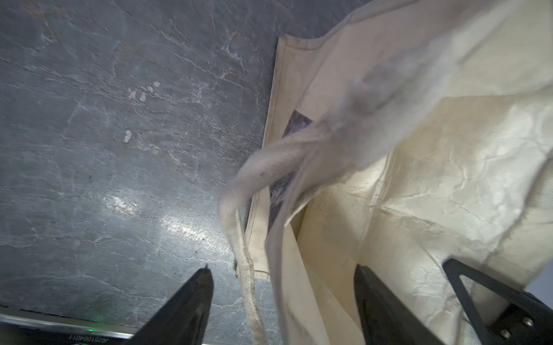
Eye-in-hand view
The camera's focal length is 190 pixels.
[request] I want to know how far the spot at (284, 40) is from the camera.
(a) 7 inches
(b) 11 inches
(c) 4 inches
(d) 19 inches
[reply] b
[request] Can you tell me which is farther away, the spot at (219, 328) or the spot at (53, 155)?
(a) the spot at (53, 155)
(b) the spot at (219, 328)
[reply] b
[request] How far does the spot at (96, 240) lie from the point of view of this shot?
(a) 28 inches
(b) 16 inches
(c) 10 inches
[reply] c
